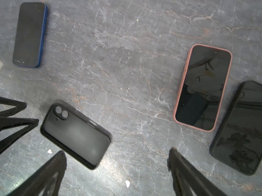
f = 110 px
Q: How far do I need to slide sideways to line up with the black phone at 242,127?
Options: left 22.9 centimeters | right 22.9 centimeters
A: right 22.9 centimeters
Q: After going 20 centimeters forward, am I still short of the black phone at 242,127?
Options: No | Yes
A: No
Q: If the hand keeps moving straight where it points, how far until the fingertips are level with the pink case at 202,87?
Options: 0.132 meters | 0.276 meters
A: 0.132 meters
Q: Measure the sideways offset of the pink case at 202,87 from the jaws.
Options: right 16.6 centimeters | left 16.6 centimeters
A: right 16.6 centimeters
